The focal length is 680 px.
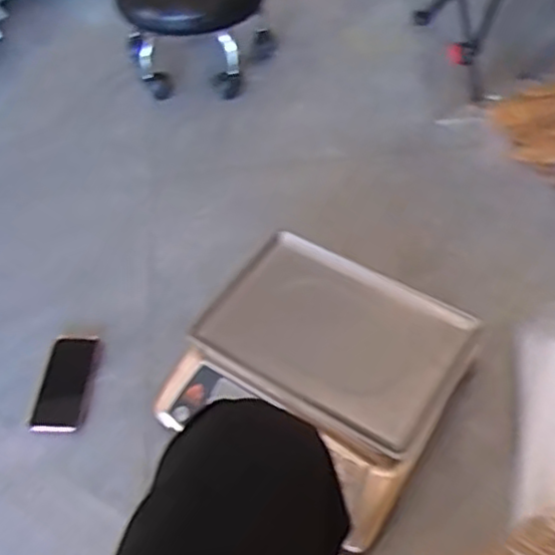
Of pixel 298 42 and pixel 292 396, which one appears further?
pixel 298 42

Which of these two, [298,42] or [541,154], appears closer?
[541,154]

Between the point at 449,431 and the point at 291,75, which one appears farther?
the point at 291,75

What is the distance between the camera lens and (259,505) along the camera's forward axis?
0.466 meters

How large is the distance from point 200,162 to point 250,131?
0.126 meters

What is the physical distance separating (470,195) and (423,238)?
0.445 feet

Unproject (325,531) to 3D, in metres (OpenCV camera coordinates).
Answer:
(0.032, 0.174, 0.478)

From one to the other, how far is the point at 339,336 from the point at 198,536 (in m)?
0.476

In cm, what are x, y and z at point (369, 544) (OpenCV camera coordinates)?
(10.6, 31.1, 81.6)

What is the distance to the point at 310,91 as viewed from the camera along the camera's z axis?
1433mm

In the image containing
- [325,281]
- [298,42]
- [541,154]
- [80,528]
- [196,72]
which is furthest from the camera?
[298,42]

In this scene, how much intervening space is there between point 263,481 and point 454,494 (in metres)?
0.481

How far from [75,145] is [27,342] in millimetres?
497

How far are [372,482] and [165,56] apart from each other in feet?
3.039

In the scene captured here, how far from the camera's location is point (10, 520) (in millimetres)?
862

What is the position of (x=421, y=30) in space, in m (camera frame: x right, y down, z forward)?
(0.325, -0.565, 1.563)

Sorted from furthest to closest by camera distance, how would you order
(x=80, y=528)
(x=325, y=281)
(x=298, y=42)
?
(x=298, y=42) > (x=325, y=281) > (x=80, y=528)

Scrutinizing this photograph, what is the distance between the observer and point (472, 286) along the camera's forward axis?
3.497ft

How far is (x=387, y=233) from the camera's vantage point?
116.8 cm

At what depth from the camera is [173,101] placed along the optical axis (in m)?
1.389

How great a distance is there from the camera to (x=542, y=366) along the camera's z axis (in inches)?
36.30

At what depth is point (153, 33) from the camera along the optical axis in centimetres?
130.8

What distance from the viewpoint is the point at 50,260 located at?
3.813 ft
